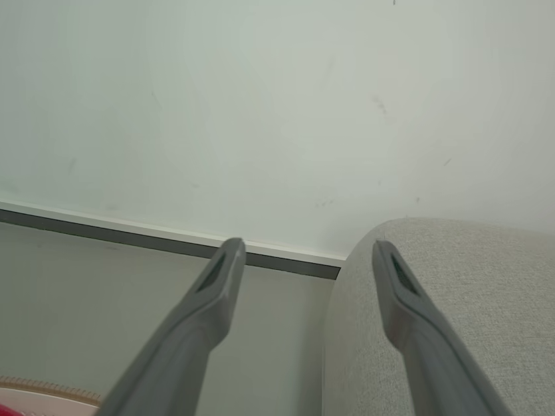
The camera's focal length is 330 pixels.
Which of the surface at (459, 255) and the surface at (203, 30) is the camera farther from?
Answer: the surface at (203, 30)
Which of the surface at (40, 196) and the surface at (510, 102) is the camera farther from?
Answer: the surface at (40, 196)
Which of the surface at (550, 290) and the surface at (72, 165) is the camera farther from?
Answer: the surface at (72, 165)
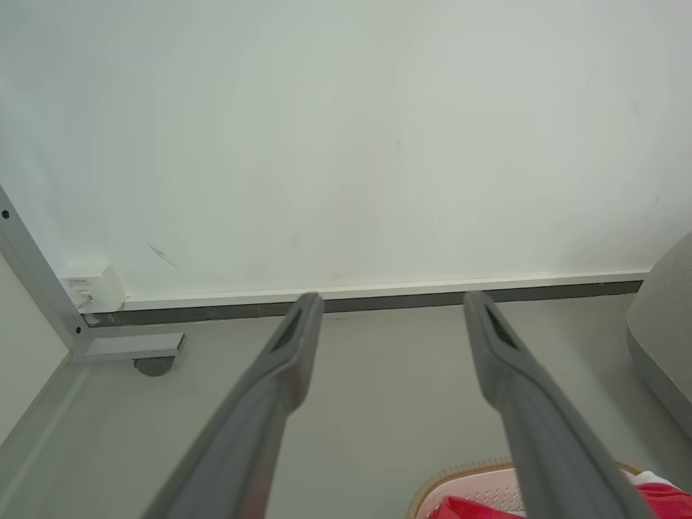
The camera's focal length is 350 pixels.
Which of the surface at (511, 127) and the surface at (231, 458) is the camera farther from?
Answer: the surface at (511, 127)
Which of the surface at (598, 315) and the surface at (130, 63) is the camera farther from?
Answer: the surface at (598, 315)
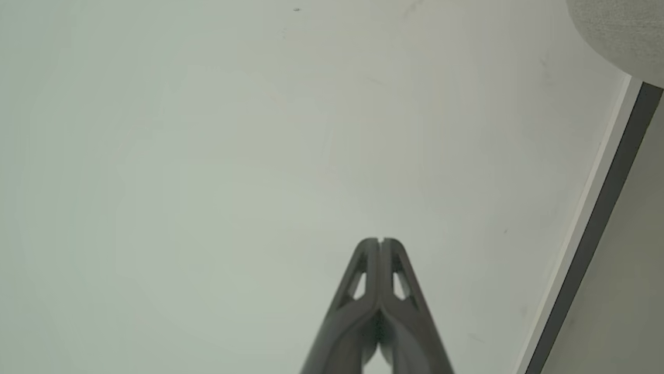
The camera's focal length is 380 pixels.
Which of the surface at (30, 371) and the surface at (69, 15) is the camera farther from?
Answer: the surface at (30, 371)
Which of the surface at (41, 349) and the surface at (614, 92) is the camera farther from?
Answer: the surface at (41, 349)
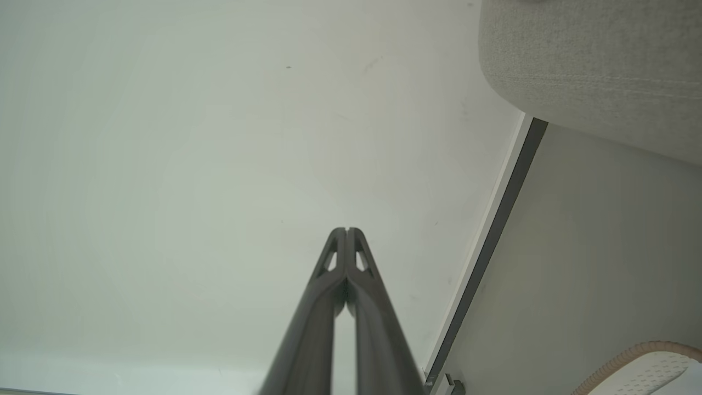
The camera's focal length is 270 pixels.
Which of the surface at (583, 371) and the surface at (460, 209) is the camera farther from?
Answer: the surface at (460, 209)
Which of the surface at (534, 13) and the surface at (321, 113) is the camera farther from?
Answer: the surface at (321, 113)
